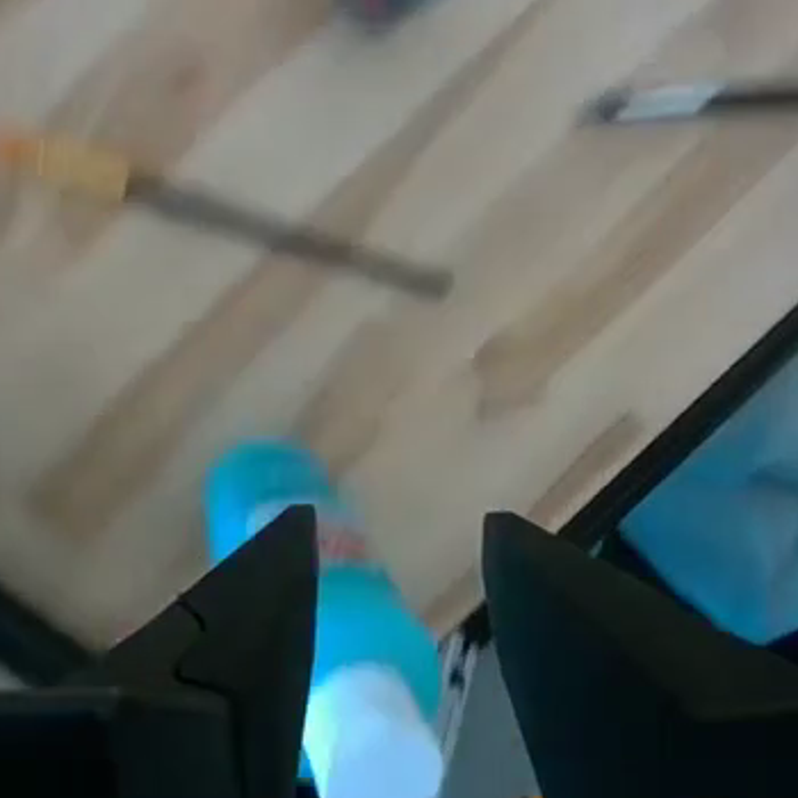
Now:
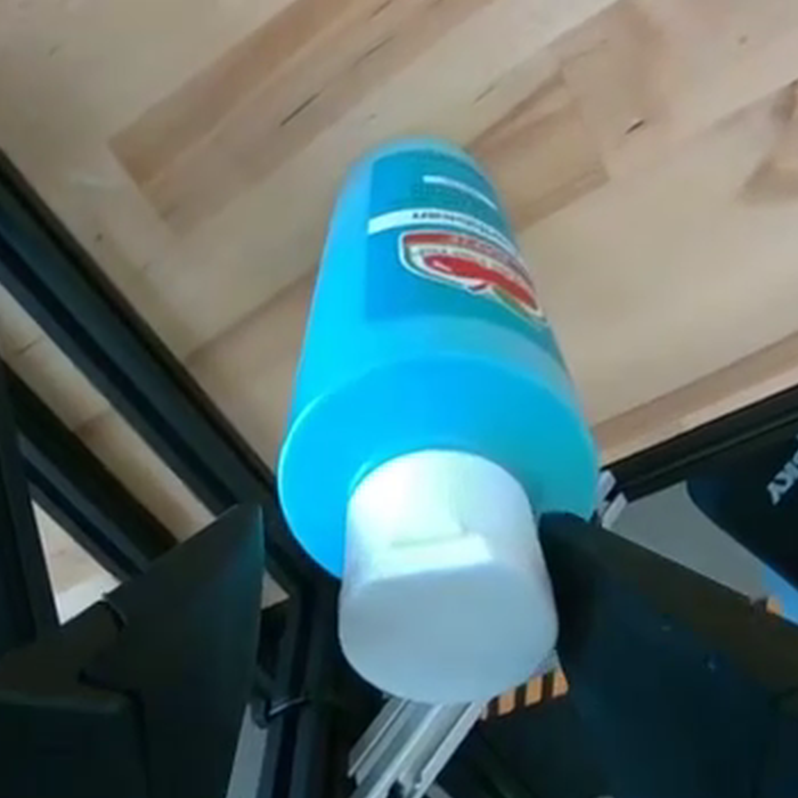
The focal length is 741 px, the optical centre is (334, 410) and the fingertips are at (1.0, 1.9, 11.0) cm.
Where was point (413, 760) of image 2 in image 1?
out of view
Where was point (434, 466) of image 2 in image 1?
[343, 677]
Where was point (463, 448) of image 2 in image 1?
[363, 658]
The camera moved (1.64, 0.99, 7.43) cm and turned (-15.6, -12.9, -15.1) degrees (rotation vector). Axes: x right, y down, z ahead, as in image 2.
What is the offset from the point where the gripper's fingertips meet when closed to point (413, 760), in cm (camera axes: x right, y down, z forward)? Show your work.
Same point in image 1: out of view, so can't triangulate
Depth ≈ 23.8 cm
Right of the camera = (x - centre x) * depth / focal length = (413 - 334) * 23.8 / 741 = 2.5 cm
Down from the camera = (y - centre y) * depth / focal length = (760 - 410) * 23.8 / 741 = 11.2 cm
Offset = (right, down, depth) - fingertips = (2.5, 11.2, 23.8) - (1.0, 1.9, 11.0) = (1.5, 9.3, 12.8) cm
Between the fingers? no
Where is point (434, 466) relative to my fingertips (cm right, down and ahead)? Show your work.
Same point in image 1: (343, 677)
Lens distortion: small, but the point shifts too little to triangulate reliably
Depth ≈ 9.8 cm
Right of the camera = (x - centre x) * depth / focal length = (434 - 334) * 9.8 / 741 = 1.3 cm
Down from the camera = (y - centre y) * depth / focal length = (466 - 410) * 9.8 / 741 = 0.7 cm
Offset = (right, down, depth) - fingertips = (1.3, 0.7, 9.8) - (1.0, 1.9, 11.0) = (0.3, -1.2, -1.2) cm
Between the fingers? maybe
